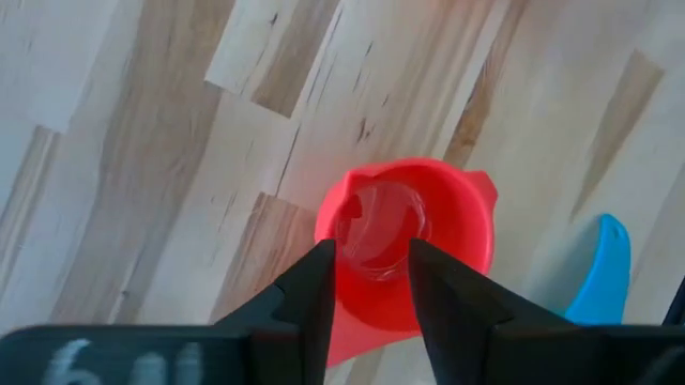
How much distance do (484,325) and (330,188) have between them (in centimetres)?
13.3

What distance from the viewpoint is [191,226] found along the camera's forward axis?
17.3 centimetres

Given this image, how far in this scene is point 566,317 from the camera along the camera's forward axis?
0.205 meters

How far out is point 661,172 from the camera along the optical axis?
0.242 m

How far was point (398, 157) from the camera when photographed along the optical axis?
0.194 metres

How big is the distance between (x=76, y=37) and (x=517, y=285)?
0.902 ft

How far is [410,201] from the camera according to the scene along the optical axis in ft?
0.551

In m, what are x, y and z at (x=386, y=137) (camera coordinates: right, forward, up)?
(0.023, 0.190, 0.032)

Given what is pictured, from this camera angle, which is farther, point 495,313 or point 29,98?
point 29,98

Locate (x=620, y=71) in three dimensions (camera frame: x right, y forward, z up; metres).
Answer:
(0.178, 0.221, 0.080)

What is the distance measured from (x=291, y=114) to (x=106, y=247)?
11.0cm

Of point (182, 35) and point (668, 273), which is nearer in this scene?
point (182, 35)

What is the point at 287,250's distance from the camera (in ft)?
0.612

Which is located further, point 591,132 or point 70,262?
point 591,132

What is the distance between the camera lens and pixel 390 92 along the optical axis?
0.614 ft

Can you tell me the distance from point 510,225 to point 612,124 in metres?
0.098

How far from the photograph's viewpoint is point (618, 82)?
0.222 metres
